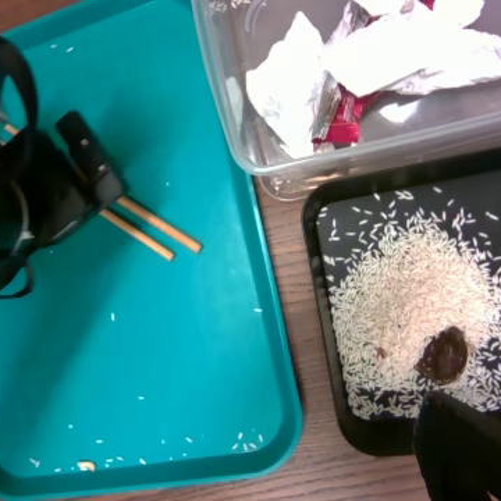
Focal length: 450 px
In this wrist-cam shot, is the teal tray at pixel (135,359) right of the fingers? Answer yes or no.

No

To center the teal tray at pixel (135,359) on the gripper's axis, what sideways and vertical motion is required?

Left 5.4 cm, then down 17.3 cm

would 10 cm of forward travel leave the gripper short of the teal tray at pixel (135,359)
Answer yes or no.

Yes

